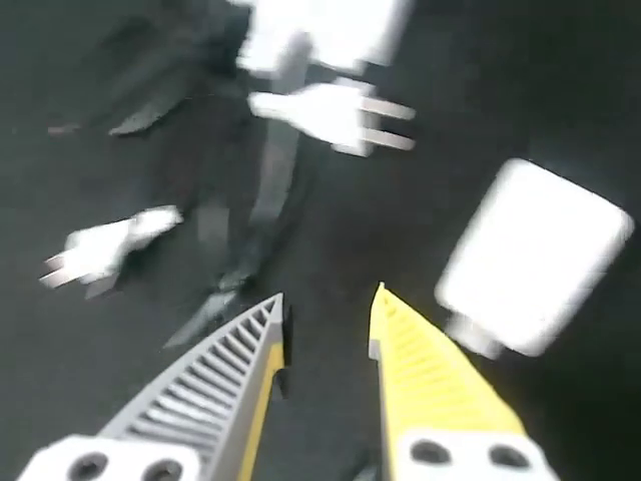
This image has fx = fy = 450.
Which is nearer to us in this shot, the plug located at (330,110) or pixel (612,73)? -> pixel (612,73)
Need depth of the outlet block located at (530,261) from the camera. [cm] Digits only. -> 14.9
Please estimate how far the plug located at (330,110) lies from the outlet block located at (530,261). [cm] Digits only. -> 9.3
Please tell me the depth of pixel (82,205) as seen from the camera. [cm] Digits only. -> 21.0
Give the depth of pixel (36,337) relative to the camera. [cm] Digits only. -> 20.6
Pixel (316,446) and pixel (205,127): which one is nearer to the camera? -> pixel (316,446)
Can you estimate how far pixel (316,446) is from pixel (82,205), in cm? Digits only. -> 14.9
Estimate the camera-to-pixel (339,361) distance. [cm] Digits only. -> 16.3
